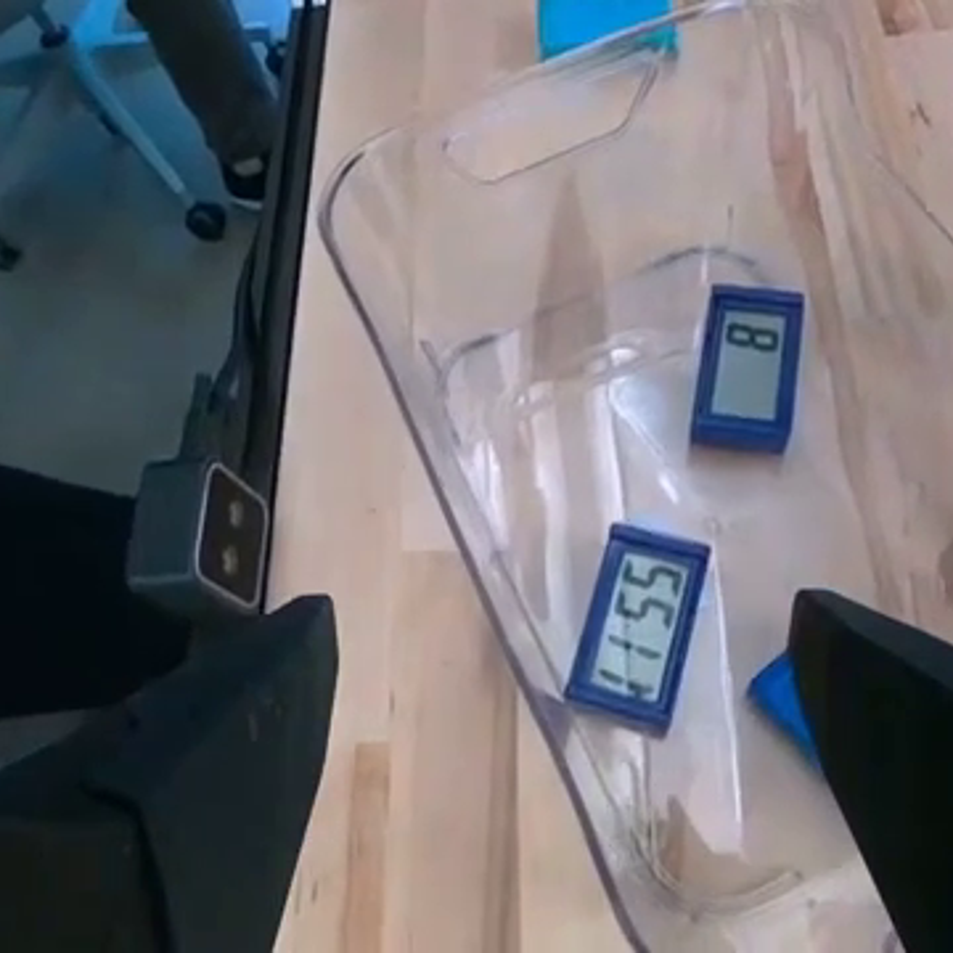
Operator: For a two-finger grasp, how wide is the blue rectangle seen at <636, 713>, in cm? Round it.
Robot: 3cm
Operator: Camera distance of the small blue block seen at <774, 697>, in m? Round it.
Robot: 0.26m
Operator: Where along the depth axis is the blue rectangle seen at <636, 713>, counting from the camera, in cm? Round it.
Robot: 27cm
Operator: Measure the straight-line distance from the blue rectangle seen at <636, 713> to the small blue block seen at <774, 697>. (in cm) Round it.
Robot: 4cm
